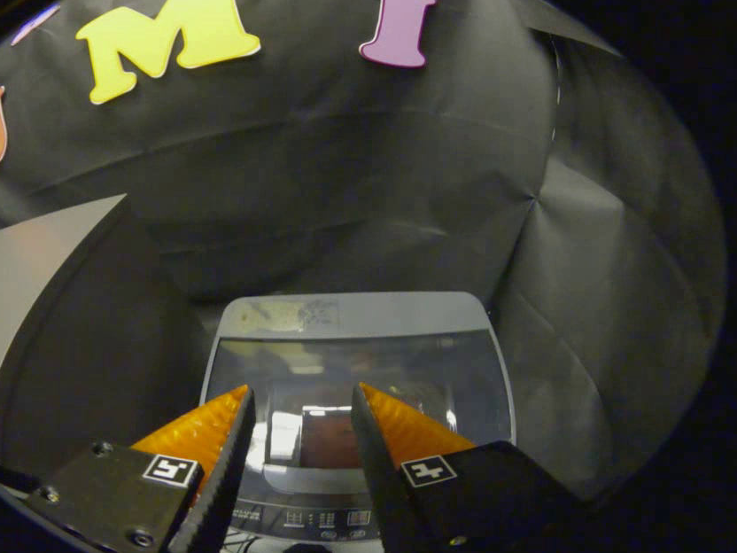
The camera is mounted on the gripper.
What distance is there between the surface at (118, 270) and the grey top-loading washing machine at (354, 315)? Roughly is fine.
10in
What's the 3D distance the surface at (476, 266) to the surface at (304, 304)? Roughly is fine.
23in
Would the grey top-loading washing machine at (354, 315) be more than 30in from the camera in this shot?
No
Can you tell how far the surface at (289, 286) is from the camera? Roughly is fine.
35in
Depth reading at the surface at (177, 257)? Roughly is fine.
26in
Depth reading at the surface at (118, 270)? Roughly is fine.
7in
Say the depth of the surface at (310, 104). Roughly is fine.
18in
